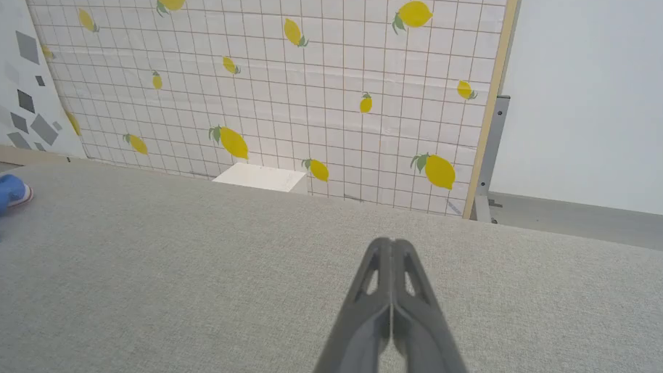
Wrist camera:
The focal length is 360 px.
Q: For this image, determine the depth of the spot at [125, 120]. Give it in inches. No need to be exact. Spell it out.
A: Forty-six inches.
Q: How much distance separates the camera from the spot at [632, 207]? Give it in inches. No need to be exact. Spell it out.
A: Thirty-seven inches.
Q: depth of the spot at [371, 112]
Give it in inches. No need to be exact. Spell it out.
A: Thirty-five inches.
